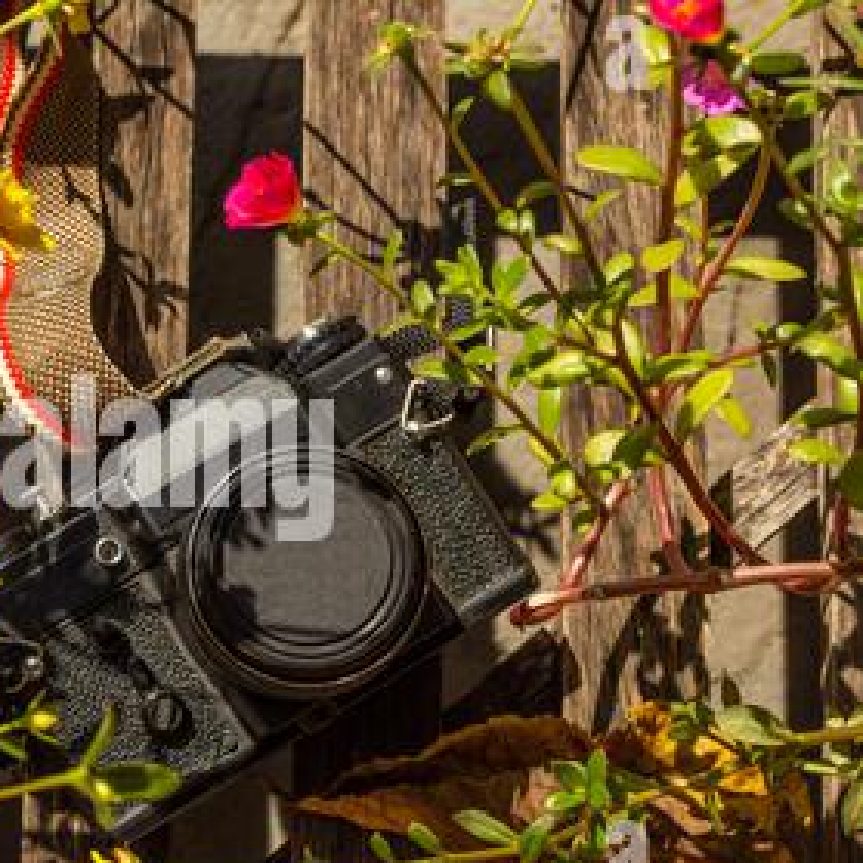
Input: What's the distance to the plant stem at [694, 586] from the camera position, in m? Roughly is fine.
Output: Somewhere near 0.60 m.
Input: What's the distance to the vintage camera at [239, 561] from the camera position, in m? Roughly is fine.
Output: Somewhere near 0.62 m.
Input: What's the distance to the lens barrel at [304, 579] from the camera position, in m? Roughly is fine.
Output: Somewhere near 0.62 m.
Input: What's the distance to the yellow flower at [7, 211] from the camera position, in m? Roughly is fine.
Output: Somewhere near 0.52 m.
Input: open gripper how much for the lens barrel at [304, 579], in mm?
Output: I'd say 52 mm.
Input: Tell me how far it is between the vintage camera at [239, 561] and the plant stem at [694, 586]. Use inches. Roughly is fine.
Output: approx 4 in
